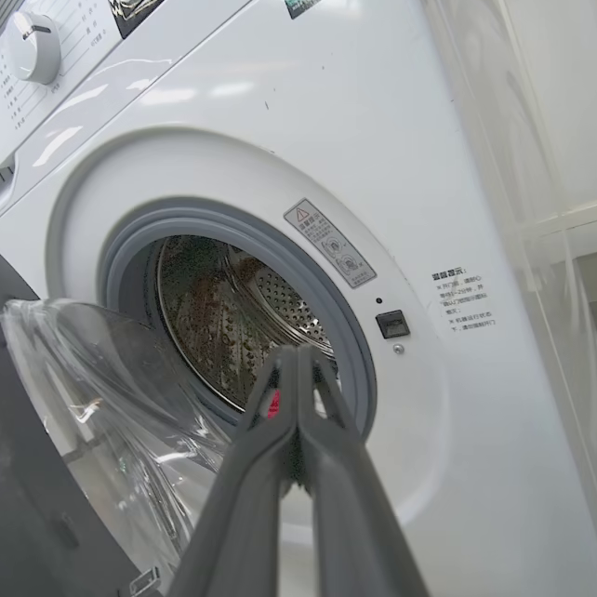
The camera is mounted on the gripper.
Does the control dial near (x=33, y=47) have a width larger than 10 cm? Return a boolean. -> False
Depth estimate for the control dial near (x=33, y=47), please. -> 0.361 m.
